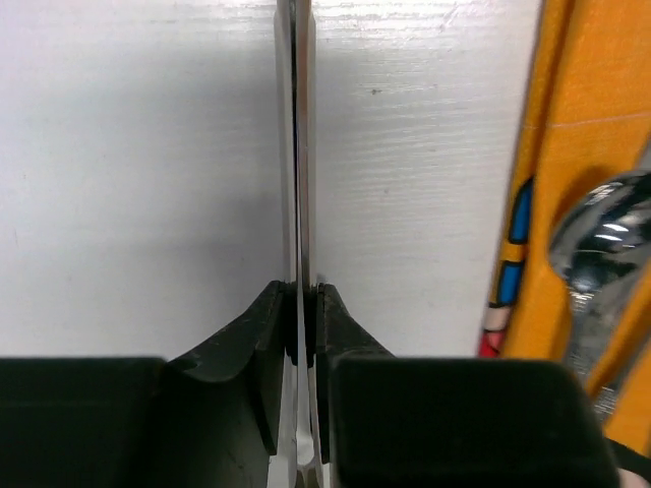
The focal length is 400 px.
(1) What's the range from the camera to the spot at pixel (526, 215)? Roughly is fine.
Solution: 0.14 meters
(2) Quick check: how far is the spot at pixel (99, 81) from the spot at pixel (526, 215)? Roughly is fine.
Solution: 0.15 meters
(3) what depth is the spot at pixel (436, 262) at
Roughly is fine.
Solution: 0.15 meters
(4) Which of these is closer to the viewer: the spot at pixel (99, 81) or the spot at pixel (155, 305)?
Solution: The spot at pixel (99, 81)
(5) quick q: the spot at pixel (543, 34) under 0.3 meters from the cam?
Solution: Yes
